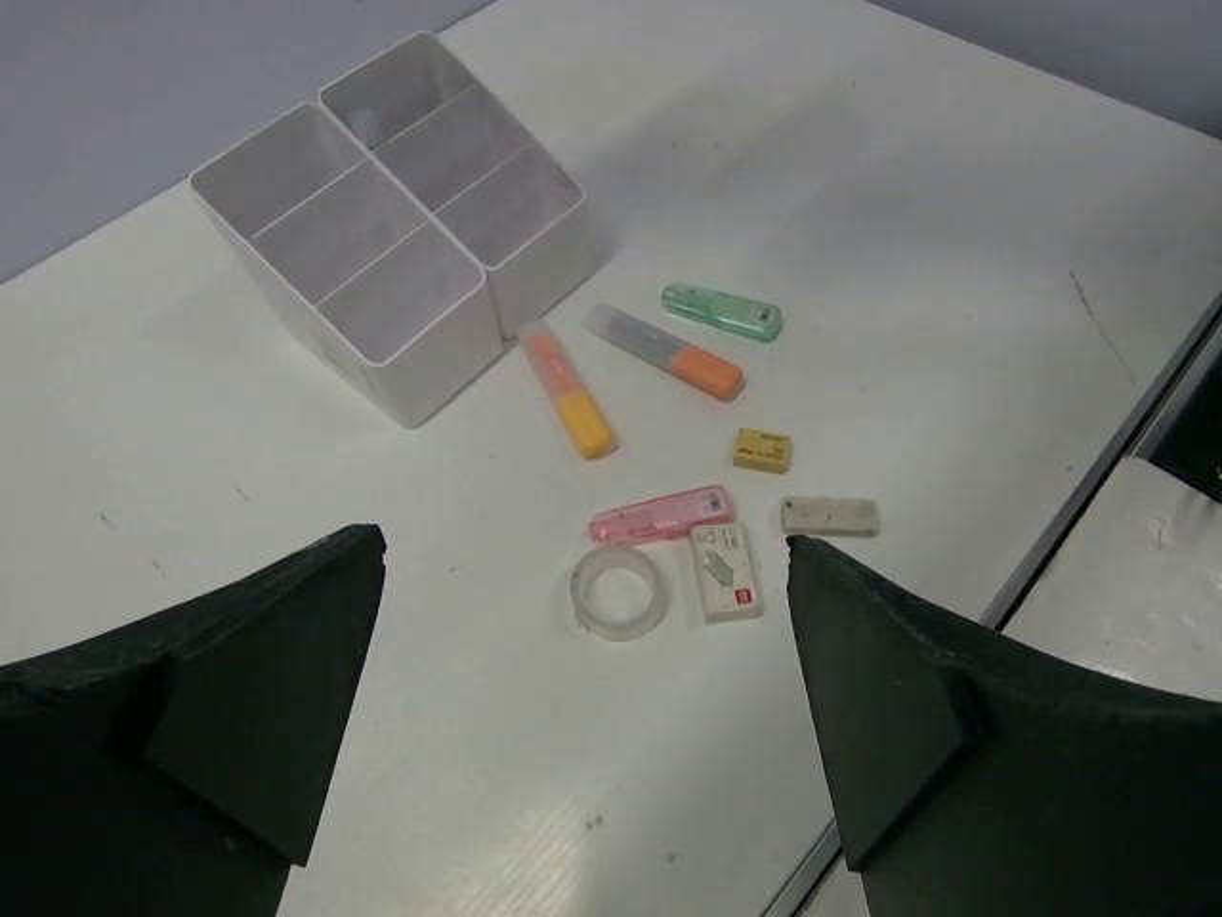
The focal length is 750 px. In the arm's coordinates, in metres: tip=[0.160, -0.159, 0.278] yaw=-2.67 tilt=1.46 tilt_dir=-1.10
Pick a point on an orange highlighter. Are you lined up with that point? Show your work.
Orange highlighter: pixel (587, 428)
Spot straight below the gripper: (621, 791)
Error right in the picture: about -0.020 m
Error up in the picture: about 0.207 m
Picture right, in the arm's axes = (cos(yaw), sin(yaw)) = (cos(-2.67), sin(-2.67)) = (-0.891, -0.454)
Picture up, in the arm's axes = (-sin(yaw), cos(yaw)) = (0.454, -0.891)
Move = error right * picture right + error up * picture up = -0.020 * (-0.891, -0.454) + 0.207 * (0.454, -0.891) = (0.112, -0.175) m
Goal = tip + move = (0.160, -0.159) + (0.112, -0.175) = (0.272, -0.334) m
Length of the move = sqrt(0.112^2 + (-0.175)^2) = 0.208 m
Lined up (within 0.02 m)? 0.208 >= 0.02, so no
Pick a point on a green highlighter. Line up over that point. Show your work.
Green highlighter: pixel (753, 319)
Spot straight below the gripper: (621, 791)
Error right in the picture: about 0.090 m
Error up in the picture: about 0.294 m
Picture right, in the arm's axes = (cos(yaw), sin(yaw)) = (cos(-2.67), sin(-2.67)) = (-0.891, -0.454)
Picture up, in the arm's axes = (-sin(yaw), cos(yaw)) = (0.454, -0.891)
Move = error right * picture right + error up * picture up = 0.090 * (-0.891, -0.454) + 0.294 * (0.454, -0.891) = (0.053, -0.303) m
Goal = tip + move = (0.160, -0.159) + (0.053, -0.303) = (0.213, -0.462) m
Length of the move = sqrt(0.053^2 + (-0.303)^2) = 0.308 m
Lined up to begin with (within 0.02 m)? 0.308 >= 0.02, so no
